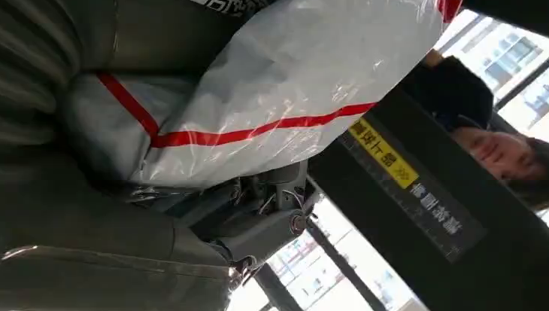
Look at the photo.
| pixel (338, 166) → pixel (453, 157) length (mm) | 123 |
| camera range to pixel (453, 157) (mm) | 352 |
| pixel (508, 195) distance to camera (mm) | 331 |
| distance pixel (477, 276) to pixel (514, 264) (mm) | 37 |
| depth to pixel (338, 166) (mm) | 372 |
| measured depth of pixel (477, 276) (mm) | 319 |
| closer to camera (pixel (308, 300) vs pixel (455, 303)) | pixel (455, 303) |
